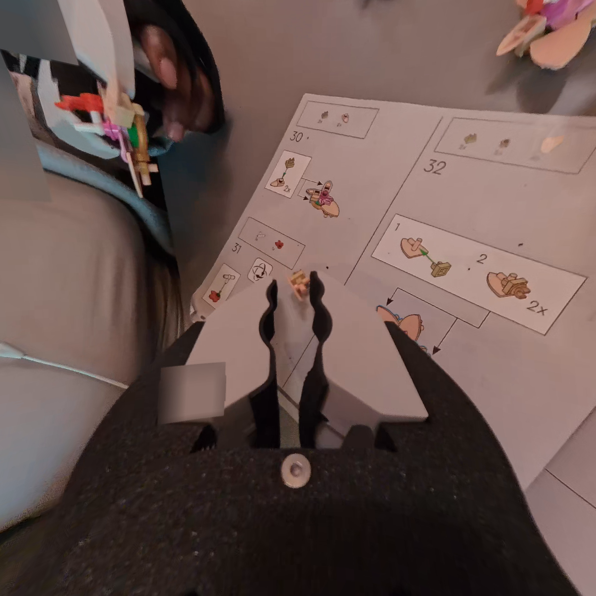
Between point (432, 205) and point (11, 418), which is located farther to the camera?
point (11, 418)

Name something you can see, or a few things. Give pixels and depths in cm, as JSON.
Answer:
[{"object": "open booklet", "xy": [490, 379], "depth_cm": 10.0}]

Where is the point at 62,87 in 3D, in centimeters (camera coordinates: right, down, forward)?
(-10.7, -9.6, 11.3)

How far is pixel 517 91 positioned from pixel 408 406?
145 mm

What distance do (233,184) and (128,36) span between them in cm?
10.1

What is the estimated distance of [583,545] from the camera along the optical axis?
0.266 ft

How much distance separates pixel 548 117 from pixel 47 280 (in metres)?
0.284

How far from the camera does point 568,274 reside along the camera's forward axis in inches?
3.65

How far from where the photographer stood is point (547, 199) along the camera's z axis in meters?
0.099

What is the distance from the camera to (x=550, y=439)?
0.089 meters

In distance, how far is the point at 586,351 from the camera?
8.7cm

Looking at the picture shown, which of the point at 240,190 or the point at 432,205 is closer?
the point at 432,205

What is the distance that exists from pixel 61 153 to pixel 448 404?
28.8cm

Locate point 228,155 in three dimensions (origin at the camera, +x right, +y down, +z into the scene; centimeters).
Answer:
(-5.8, -11.8, 20.7)

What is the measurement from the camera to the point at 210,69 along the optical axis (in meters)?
0.177

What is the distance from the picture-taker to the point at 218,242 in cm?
19.6

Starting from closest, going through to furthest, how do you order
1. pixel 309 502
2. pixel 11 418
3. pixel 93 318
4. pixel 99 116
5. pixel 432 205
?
1. pixel 309 502
2. pixel 99 116
3. pixel 432 205
4. pixel 11 418
5. pixel 93 318

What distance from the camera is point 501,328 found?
0.101 metres
